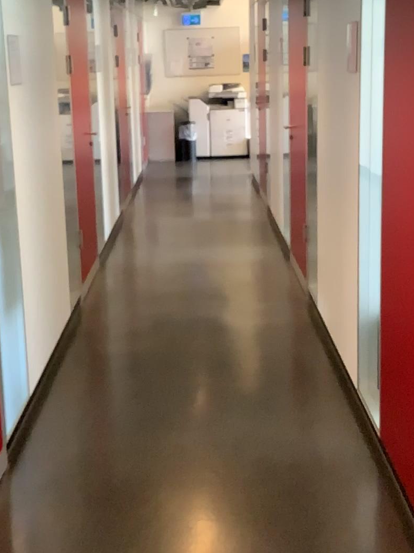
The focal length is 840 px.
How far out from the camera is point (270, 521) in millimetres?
2985

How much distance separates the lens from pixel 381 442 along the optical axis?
3455 mm

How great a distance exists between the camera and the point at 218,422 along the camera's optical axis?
375 centimetres

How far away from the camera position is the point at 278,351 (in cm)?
458

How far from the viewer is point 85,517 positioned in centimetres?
303

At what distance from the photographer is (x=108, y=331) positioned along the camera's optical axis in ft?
16.3

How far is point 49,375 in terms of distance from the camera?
4.35m

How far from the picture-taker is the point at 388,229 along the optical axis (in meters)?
2.91

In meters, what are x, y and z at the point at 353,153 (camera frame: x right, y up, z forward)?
(0.65, 0.54, 3.74)

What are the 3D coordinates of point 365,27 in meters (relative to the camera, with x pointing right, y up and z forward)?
(0.65, 1.02, 3.42)

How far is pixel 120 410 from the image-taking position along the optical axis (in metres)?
3.90
